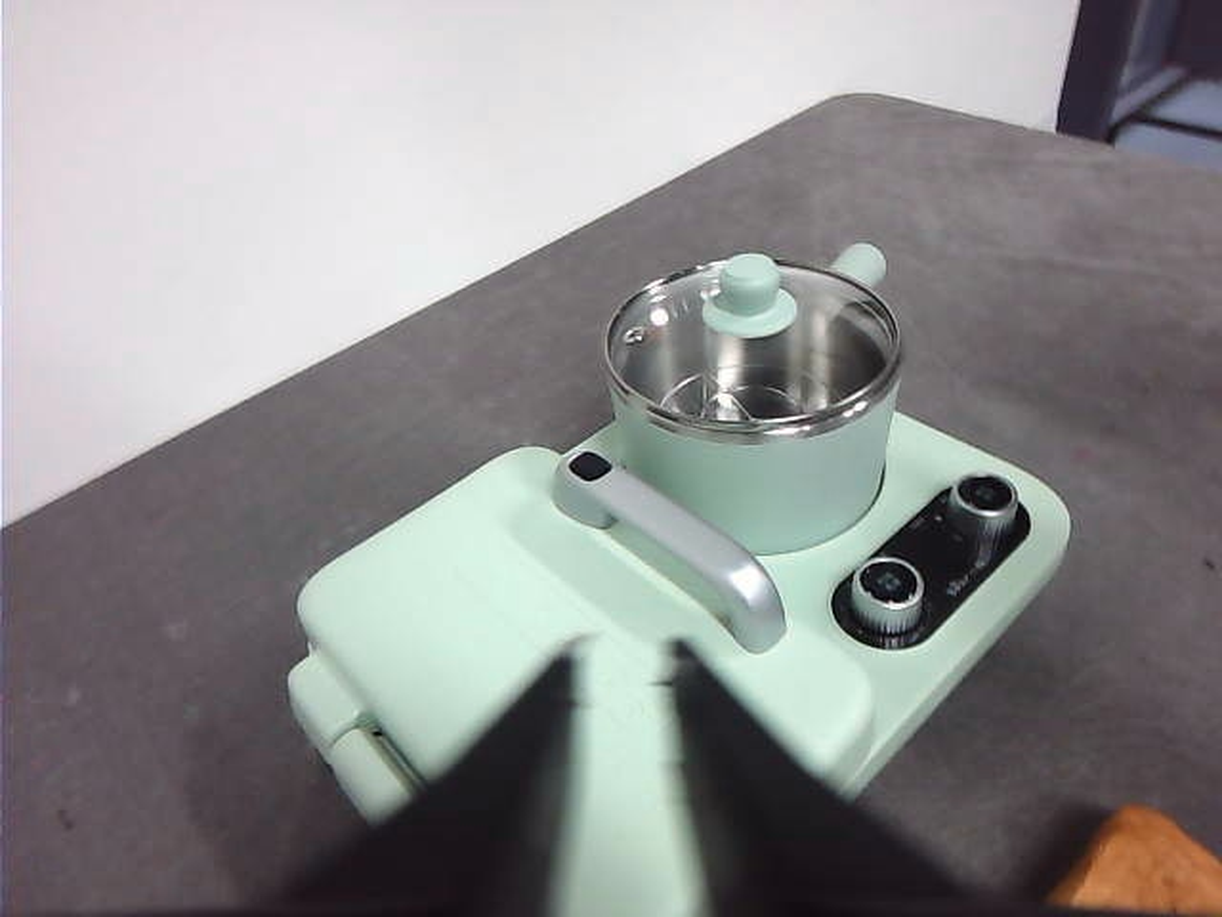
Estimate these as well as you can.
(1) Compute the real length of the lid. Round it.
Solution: 15cm
